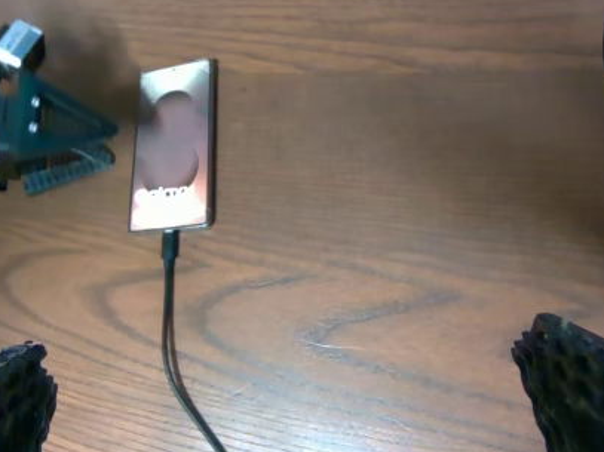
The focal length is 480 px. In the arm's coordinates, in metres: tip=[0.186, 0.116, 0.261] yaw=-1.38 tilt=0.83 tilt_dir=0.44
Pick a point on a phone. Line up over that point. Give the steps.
Phone: pixel (172, 172)
Going straight down, the gripper lands at: (366, 382)
Gap right in the image ~ -0.155 m
Gap up in the image ~ 0.173 m
Image right, in the arm's axes = (cos(yaw), sin(yaw)) = (cos(-1.38), sin(-1.38)) = (0.190, -0.982)
Image up, in the arm's axes = (-sin(yaw), cos(yaw)) = (0.982, 0.190)
Move = gap right * image right + gap up * image up = -0.155 * (0.190, -0.982) + 0.173 * (0.982, 0.190) = (0.140, 0.185) m
Target = tip + move = (0.186, 0.116) + (0.140, 0.185) = (0.326, 0.301) m
Distance to move = sqrt(0.140**2 + 0.185**2) = 0.232 m
Lined up to begin with (within 0.02 m)? 0.232 >= 0.02, so no
